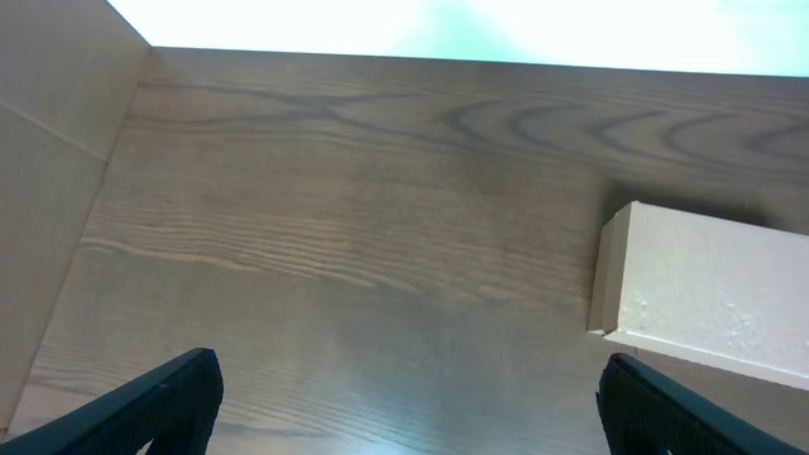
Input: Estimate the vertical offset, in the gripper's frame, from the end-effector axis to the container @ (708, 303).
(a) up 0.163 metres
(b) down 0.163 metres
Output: (b) down 0.163 metres
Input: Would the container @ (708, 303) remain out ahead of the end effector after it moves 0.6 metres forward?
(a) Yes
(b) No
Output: (b) No
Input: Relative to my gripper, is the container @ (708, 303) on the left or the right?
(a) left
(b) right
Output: (b) right
